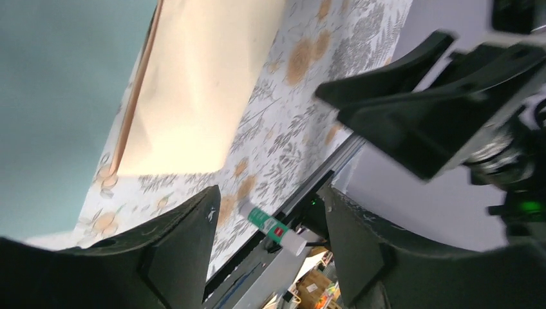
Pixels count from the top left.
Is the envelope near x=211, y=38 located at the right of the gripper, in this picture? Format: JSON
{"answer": false}
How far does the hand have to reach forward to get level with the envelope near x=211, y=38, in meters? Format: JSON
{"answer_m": 0.085}
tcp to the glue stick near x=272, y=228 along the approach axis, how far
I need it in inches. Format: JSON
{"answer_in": 2.2}
